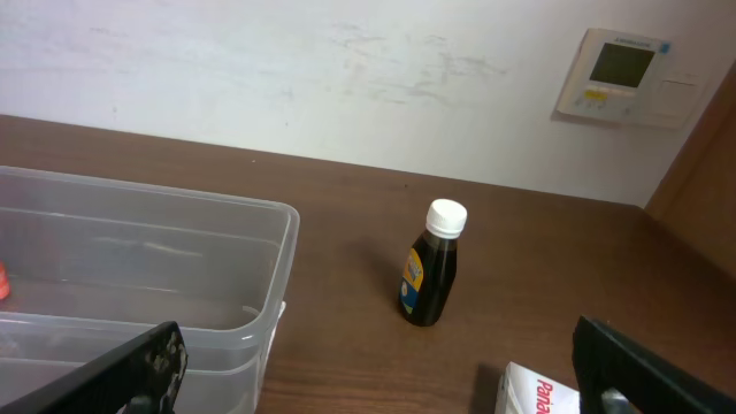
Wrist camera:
(1) Would turning the camera right swing it away from or toward the container at (129, 257)?
A. toward B. away from
Solution: B
(2) If a tool sits on the right side of the dark bottle at (430, 266) in the camera's view and pushes it sideways, will the dark bottle at (430, 266) move away from the gripper?
A. yes B. no
Solution: B
